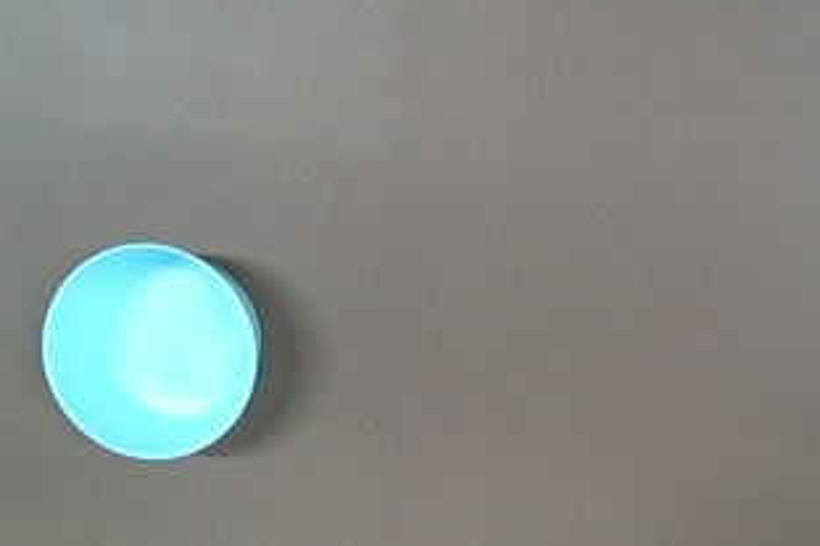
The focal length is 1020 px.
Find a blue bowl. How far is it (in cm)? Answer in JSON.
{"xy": [151, 349], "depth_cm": 58.7}
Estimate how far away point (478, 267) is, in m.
0.577
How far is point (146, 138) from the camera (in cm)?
58.2
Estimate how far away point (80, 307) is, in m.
0.564
